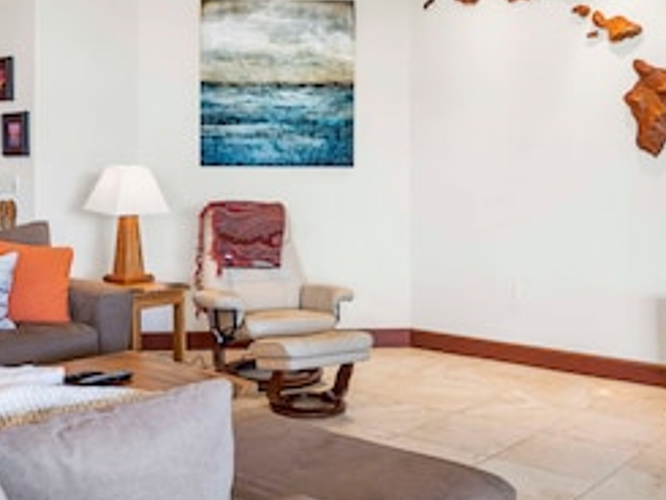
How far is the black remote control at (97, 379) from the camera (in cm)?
261.1
